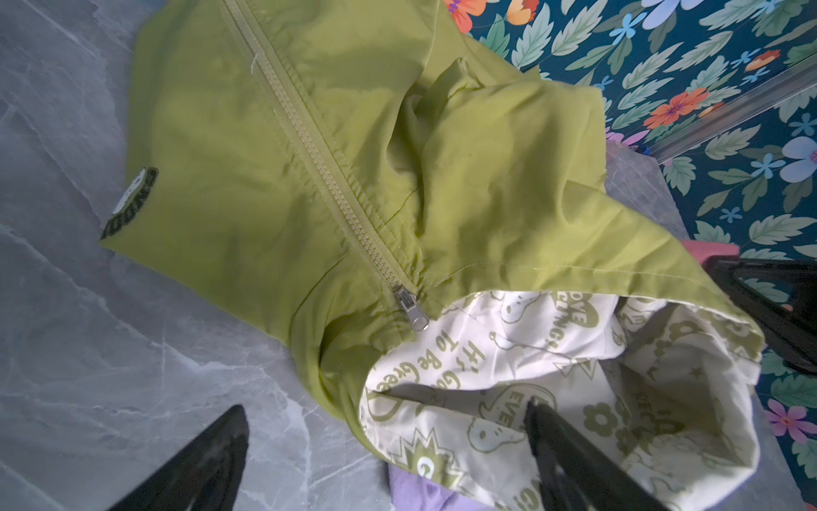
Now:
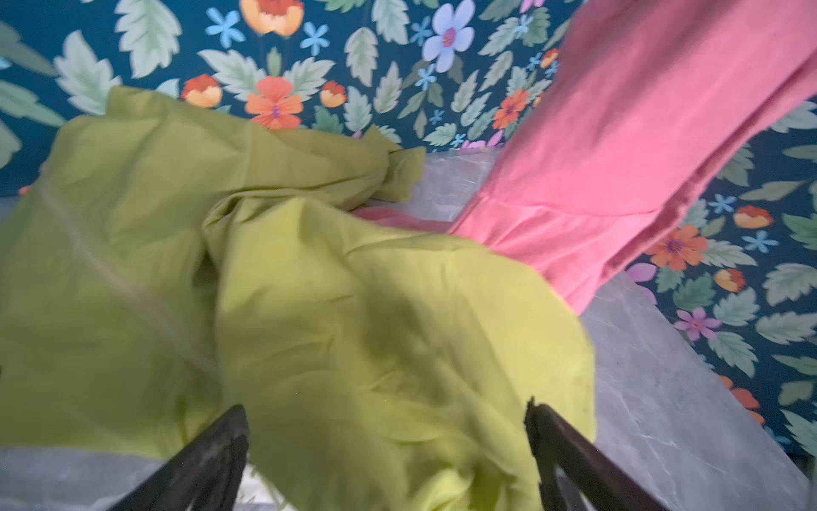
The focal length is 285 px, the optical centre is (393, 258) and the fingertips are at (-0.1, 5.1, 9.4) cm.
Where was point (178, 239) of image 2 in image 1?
[372, 97]
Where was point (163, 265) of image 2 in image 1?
[351, 121]
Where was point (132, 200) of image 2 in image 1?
[324, 29]
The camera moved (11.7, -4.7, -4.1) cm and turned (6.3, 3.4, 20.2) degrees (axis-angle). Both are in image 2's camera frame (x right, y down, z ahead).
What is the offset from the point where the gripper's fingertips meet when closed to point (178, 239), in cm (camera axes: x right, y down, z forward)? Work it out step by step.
Match in image 1: (372, 97)
Lens distortion: small
Without the rotation = (372, 97) rotated by (-6.3, -3.4, -20.2) degrees = (310, 153)
Parallax in x = 310 − 178 = 132 px
Pixels from centre = 310 − 393 = -83 px
Depth = (focal length × move right − pixels from centre × move ahead) / parallax = (285 × 11.7 − (-83) × (-4.1)) / 132 = (3334.5 − 340.3) / 132 = 2994.2 / 132 = 22.7 cm
Right of the camera = (x − centre x) × depth / focal length = (178 − 393) × 22.7 / 285 = -17.1 cm
Down from the camera = (y − centre y) × depth / focal length = (239 − 258) × 22.7 / 285 = -1.5 cm
Offset = (right, down, depth) − fingertips = (-17.1, -1.5, 22.7) − (-0.1, 5.1, 9.4) = (-17.0, -6.6, 13.3) cm
Between the fingers? no
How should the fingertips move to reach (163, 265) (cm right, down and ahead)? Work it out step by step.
Match in image 1: (351, 121)
Lens distortion: small
Without the rotation = (351, 121) rotated by (-6.3, -3.4, -20.2) degrees = (298, 180)
Parallax in x = 298 − 163 = 135 px
Pixels from centre = 298 − 393 = -95 px
Depth = (focal length × move right − pixels from centre × move ahead) / parallax = (285 × 11.7 − (-95) × (-4.1)) / 135 = (3334.5 − 389.5) / 135 = 2945 / 135 = 21.8 cm
Right of the camera = (x − centre x) × depth / focal length = (163 − 393) × 21.8 / 285 = -17.6 cm
Down from the camera = (y − centre y) × depth / focal length = (265 − 258) × 21.8 / 285 = 0.5 cm
Offset = (right, down, depth) − fingertips = (-17.6, 0.5, 21.8) − (-0.1, 5.1, 9.4) = (-17.5, -4.6, 12.4) cm
Between the fingers? no
